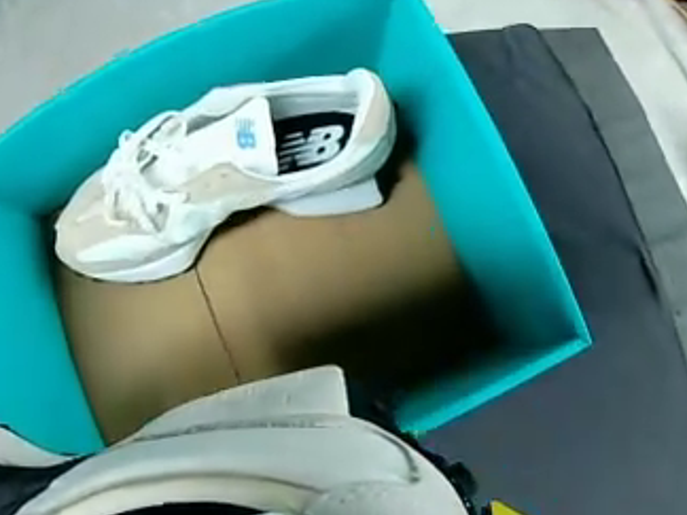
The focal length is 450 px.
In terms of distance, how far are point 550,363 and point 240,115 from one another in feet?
0.83

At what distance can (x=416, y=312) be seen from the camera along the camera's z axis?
0.36m

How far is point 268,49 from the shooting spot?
1.048 feet

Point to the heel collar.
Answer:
(372, 492)

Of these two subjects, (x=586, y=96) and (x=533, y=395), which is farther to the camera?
(x=586, y=96)

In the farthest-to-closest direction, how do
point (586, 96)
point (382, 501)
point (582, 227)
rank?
1. point (586, 96)
2. point (582, 227)
3. point (382, 501)

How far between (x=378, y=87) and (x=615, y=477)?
0.41 meters

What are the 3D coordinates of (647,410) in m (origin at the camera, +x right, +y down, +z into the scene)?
(0.303, 0.148, 0.353)

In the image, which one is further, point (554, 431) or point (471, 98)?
point (554, 431)

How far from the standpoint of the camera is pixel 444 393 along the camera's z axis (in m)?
0.26

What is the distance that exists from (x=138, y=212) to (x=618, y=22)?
6.281 feet

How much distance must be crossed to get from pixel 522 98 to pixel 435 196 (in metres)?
0.16

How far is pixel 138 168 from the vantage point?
28.5 cm

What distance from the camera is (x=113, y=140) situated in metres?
0.33

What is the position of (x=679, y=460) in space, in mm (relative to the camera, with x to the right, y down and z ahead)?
(355, 212, 340)

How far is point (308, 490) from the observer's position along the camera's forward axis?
7.4 cm

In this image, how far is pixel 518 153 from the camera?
40.6 centimetres

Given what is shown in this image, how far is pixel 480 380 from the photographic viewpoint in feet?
0.81
